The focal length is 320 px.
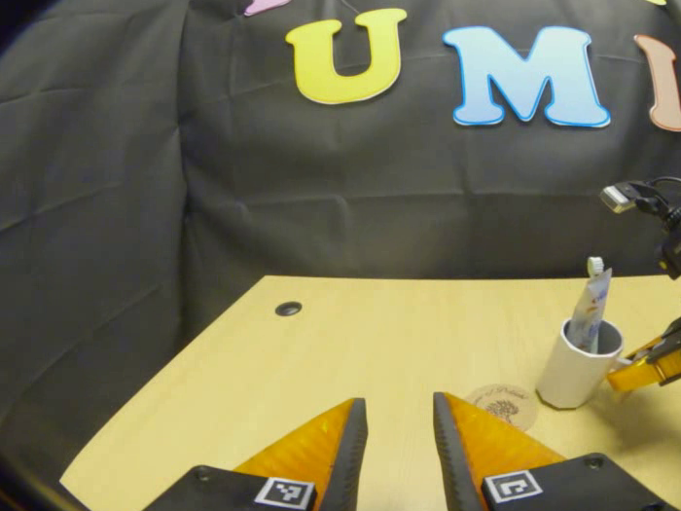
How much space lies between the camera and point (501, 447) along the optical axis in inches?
2.97

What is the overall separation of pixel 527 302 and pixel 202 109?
114.7cm

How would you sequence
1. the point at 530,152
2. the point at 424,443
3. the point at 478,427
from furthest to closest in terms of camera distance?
the point at 530,152
the point at 424,443
the point at 478,427

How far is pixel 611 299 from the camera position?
1.521ft

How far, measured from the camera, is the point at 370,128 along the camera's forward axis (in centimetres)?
73.0

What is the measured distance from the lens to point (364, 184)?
78.1 cm

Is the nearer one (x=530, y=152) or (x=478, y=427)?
(x=478, y=427)

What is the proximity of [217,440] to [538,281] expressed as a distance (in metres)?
0.719

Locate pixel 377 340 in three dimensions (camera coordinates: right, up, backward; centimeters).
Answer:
(6.1, -16.4, -50.9)

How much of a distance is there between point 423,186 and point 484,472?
0.739 meters

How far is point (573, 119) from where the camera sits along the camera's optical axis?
52.2 centimetres

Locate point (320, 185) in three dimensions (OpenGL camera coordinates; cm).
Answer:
(-5.8, 21.5, -82.5)

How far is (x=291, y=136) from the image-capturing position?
809 millimetres

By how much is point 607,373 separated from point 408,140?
0.691 m

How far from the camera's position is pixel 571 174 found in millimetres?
580

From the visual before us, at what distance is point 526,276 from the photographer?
2.288 ft

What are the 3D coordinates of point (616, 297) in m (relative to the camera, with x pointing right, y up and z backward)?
(0.579, -0.100, -0.463)

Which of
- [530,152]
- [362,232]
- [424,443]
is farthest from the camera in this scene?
[362,232]

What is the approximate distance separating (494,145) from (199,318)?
4.045ft

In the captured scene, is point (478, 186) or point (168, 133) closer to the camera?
point (478, 186)

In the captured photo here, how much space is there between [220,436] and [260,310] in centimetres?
36.1

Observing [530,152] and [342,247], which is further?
[342,247]

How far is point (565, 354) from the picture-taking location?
0.264 metres
